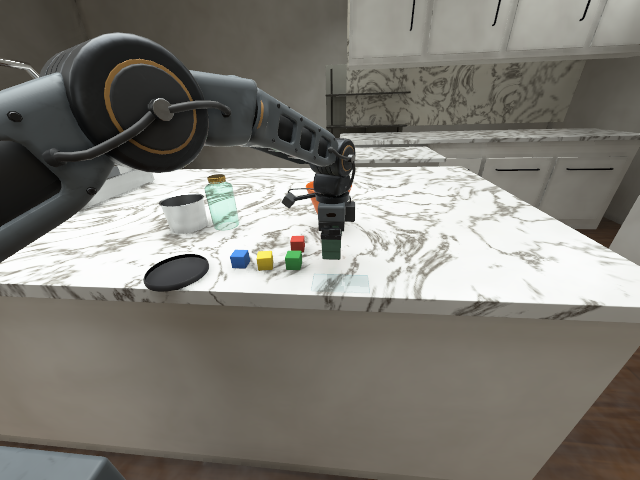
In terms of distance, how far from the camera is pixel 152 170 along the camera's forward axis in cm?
21.0

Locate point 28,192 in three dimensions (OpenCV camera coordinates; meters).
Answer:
(-0.191, -0.031, 0.168)

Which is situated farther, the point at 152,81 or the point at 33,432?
the point at 33,432

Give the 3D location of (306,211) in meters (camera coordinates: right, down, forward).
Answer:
(-0.048, -0.102, 0.918)

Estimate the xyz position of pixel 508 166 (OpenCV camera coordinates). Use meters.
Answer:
(1.749, -0.682, 2.389)

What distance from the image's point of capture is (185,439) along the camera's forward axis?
0.929m

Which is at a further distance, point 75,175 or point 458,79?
point 458,79

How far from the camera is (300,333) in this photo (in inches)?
24.29

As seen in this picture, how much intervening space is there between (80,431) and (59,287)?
31.83 inches

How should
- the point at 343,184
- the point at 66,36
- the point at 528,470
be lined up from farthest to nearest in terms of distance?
the point at 66,36 > the point at 528,470 > the point at 343,184

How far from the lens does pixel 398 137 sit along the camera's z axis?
2.530 m

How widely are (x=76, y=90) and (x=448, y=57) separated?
9.186 feet

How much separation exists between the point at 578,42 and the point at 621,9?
0.961 ft

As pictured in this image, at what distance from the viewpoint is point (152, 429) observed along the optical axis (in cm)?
91.6

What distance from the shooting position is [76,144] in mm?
172

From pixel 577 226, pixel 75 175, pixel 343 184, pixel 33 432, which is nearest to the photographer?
pixel 75 175

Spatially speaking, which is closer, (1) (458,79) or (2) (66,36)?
(1) (458,79)

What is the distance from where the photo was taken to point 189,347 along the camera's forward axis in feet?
2.232

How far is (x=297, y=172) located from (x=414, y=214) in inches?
30.82

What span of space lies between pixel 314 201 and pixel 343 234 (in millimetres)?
128

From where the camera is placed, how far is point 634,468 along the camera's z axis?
3.104ft

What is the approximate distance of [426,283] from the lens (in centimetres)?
53.9

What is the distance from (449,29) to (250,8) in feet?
8.861
